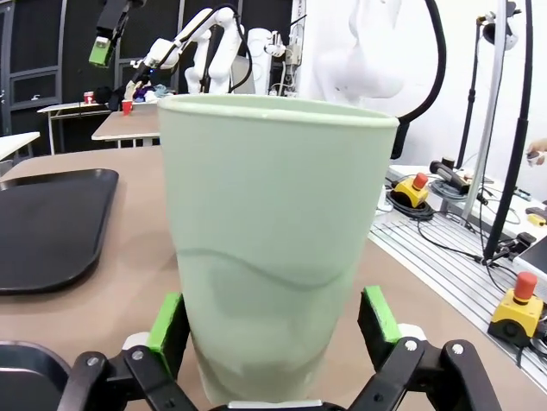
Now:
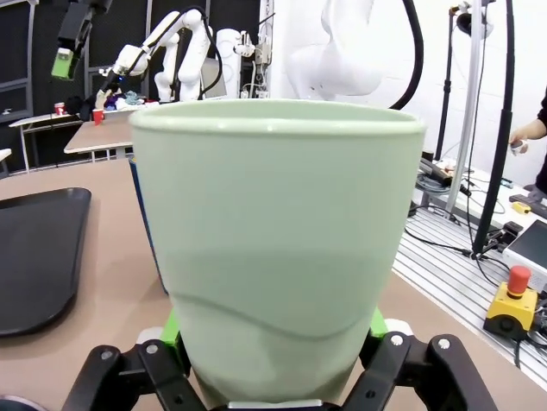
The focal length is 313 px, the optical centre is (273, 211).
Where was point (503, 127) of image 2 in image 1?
[519, 136]
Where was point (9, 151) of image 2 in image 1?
[37, 134]
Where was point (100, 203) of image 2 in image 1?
[127, 185]
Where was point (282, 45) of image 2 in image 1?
[312, 47]
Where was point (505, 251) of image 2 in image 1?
[515, 259]
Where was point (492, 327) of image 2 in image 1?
[496, 331]
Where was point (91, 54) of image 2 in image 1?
[123, 47]
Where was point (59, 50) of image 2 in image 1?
[98, 38]
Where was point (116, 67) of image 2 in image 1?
[148, 60]
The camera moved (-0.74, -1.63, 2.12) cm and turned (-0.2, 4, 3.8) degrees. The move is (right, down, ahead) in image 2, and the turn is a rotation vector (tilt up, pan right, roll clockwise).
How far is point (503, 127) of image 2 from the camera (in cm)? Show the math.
In image 1: (519, 136)
Lens distortion: too large to triangulate
Estimated depth: about 42.2 cm
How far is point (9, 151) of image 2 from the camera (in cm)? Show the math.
In image 1: (37, 134)
Lens distortion: too large to triangulate
Estimated depth: about 89.3 cm
